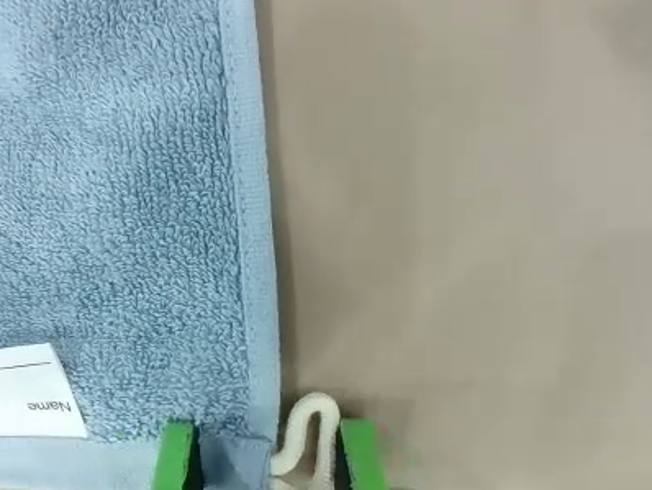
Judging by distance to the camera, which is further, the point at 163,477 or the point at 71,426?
the point at 71,426

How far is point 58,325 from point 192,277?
0.126 ft

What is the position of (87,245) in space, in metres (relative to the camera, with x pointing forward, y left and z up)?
(0.136, 0.057, 0.001)

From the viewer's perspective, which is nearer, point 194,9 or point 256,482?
point 194,9

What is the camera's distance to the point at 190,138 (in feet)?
0.43

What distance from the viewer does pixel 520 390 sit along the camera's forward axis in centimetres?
15.1

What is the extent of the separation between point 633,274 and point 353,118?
85 mm

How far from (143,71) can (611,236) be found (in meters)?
0.12

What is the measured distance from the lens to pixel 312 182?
13.6 cm

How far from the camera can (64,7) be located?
0.402 feet

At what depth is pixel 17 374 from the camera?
143 millimetres

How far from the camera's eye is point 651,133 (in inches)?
5.39

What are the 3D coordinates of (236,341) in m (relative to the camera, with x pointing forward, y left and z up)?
(0.143, 0.022, -0.024)

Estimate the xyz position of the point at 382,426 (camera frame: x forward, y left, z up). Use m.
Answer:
(0.151, -0.015, -0.048)

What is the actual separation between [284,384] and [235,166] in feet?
0.18

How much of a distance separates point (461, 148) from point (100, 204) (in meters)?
0.09

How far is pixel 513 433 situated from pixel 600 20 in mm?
111

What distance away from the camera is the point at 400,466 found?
15.5 cm

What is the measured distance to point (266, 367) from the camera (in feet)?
0.48

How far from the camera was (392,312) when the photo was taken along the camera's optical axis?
14.4 cm

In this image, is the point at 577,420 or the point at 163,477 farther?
the point at 577,420
